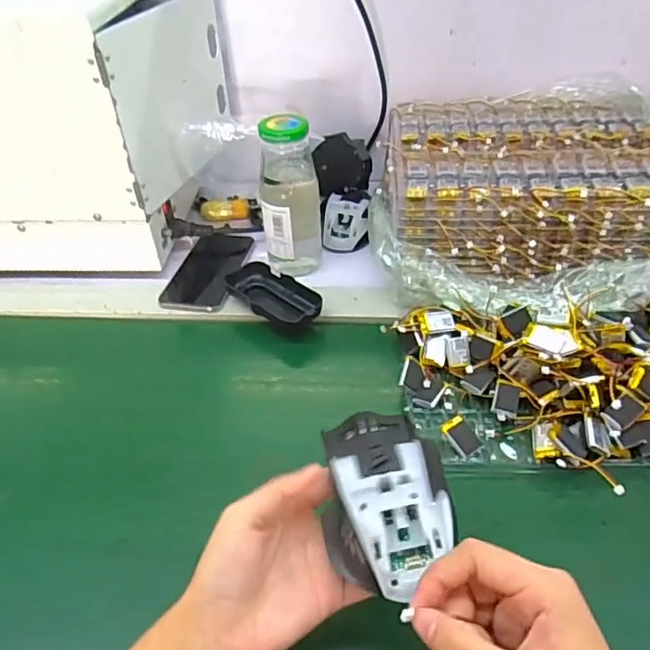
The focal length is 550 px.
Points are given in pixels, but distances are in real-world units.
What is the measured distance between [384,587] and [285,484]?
74mm

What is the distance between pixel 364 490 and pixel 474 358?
0.232 metres

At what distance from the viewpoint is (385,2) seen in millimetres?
643

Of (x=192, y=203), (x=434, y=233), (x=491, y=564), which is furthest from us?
(x=192, y=203)

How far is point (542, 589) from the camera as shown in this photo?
0.241 m

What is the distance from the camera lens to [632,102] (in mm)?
653

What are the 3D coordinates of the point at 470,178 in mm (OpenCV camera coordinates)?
(140, -141, 528)

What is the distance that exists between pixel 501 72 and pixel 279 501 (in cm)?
61.1

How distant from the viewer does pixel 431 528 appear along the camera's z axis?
290 millimetres

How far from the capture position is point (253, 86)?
2.317 ft

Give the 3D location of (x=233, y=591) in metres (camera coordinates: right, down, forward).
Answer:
(-0.047, 0.137, 0.281)

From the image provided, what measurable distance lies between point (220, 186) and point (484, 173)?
0.366 m

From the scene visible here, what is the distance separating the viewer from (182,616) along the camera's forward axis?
27.8 centimetres

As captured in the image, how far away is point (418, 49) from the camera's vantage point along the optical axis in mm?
674

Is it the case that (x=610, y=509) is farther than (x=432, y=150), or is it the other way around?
(x=432, y=150)

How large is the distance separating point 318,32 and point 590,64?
0.332 m

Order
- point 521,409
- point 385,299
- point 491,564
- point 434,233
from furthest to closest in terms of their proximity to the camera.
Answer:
1. point 385,299
2. point 434,233
3. point 521,409
4. point 491,564

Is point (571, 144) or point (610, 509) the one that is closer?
point (610, 509)

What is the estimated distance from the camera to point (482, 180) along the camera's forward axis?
0.523 m

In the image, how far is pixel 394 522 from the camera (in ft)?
0.966

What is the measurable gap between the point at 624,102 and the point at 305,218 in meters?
0.414

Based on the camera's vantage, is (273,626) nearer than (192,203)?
Yes

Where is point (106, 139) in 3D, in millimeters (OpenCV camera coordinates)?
(-208, -176, 521)
